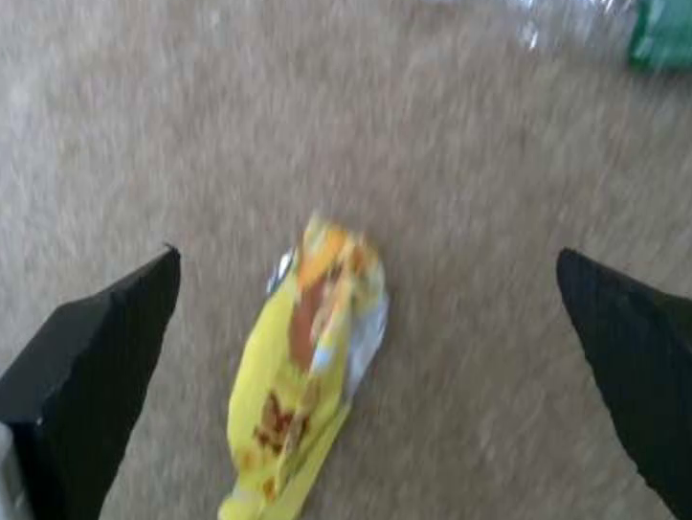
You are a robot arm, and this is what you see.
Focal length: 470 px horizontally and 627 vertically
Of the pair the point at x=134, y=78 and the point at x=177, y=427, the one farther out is the point at x=134, y=78.
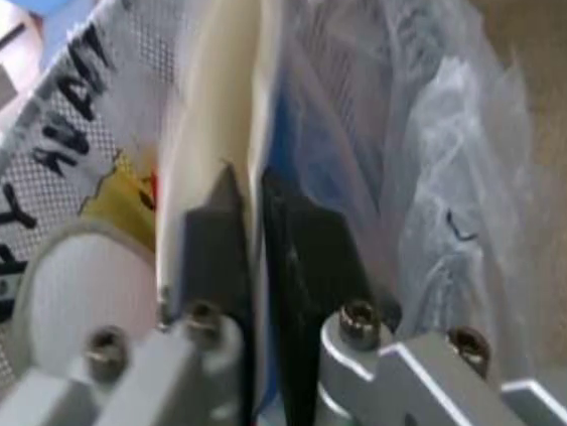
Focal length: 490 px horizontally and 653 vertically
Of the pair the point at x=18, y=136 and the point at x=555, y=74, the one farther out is the point at x=555, y=74.
